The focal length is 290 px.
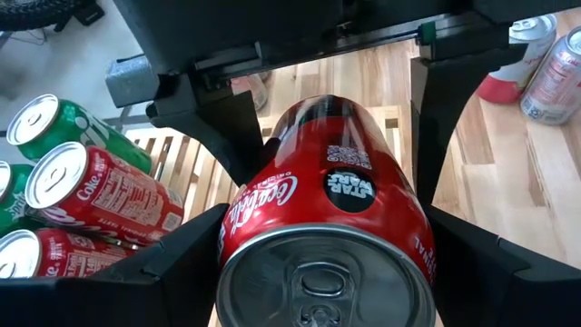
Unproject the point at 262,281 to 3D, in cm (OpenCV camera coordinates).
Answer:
(-0.8, 3.0, 7.7)

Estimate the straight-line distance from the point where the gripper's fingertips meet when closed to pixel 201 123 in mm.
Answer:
63

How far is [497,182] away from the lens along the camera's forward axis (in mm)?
397

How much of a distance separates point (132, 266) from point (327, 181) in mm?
48

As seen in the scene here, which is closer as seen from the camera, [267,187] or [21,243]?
[267,187]

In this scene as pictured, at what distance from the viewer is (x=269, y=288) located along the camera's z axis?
0.078 m

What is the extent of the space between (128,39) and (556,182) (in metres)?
3.006

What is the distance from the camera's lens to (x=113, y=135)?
30.2 cm

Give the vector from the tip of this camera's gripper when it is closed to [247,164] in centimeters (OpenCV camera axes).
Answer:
(-3.3, -2.0, 3.8)

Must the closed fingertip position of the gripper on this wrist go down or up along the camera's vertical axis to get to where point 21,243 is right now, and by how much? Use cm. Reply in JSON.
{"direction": "down", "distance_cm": 3.3}

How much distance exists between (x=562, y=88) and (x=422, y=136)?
1.256 ft

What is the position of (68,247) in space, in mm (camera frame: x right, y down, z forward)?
(-152, 55, 198)

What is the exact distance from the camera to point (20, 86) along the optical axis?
2723 millimetres

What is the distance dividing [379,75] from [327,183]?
51.7 centimetres

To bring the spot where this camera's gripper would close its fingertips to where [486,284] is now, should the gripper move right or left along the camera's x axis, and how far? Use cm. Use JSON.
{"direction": "right", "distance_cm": 3.4}

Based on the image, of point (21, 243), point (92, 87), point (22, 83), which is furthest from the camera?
point (22, 83)

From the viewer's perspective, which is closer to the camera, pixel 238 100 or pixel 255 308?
pixel 255 308

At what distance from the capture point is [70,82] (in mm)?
2501

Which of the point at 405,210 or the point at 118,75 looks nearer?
the point at 405,210

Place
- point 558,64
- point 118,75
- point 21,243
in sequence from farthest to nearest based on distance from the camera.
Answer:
point 558,64 → point 21,243 → point 118,75

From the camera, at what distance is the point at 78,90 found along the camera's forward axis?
240.2 cm

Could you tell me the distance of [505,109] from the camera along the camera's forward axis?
0.439 m

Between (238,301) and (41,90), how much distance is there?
11.216ft

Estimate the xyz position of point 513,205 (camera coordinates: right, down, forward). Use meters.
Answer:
(0.288, 0.052, 0.379)

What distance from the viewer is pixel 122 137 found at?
1.036ft

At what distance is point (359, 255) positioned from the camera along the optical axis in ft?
0.229

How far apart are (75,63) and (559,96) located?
3.322 metres
